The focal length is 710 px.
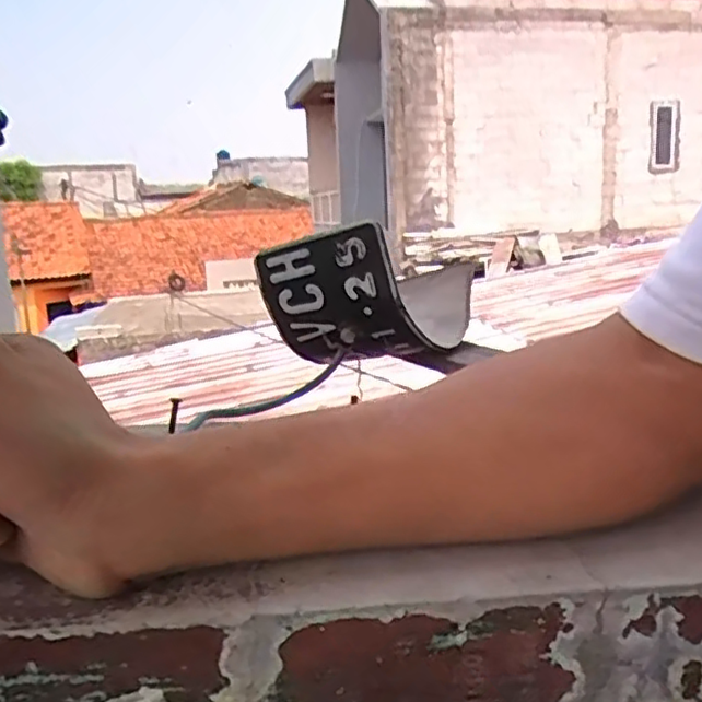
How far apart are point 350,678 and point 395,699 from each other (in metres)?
0.018

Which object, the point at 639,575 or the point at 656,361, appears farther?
the point at 656,361

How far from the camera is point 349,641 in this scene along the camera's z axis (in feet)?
0.789

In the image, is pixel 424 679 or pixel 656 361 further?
pixel 656 361

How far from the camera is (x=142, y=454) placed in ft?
0.762

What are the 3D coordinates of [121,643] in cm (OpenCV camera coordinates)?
(-7.5, 9.6, 23.3)

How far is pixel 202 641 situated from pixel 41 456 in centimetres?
8.1

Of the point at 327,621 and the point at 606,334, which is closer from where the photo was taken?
the point at 327,621

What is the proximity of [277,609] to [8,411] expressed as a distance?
0.107m

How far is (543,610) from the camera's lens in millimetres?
245

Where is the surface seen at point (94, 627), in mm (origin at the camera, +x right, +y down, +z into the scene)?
(-84, 90, 233)

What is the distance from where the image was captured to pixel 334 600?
242 mm

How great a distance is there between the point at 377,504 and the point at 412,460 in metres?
0.020

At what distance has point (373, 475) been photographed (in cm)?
25.7

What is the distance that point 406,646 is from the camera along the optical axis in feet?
0.794

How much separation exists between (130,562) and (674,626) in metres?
0.189

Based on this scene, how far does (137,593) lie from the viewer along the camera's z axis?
0.249 metres

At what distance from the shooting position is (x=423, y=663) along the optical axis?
0.243 meters

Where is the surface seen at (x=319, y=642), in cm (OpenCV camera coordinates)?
(-1.1, 9.8, 24.0)

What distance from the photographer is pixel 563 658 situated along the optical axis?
0.818 feet

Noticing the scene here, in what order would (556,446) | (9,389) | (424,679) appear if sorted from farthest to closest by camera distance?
(556,446) → (424,679) → (9,389)

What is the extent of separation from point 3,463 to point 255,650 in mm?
101

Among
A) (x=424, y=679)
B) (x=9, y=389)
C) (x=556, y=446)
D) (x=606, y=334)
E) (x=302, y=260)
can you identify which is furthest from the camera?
(x=302, y=260)
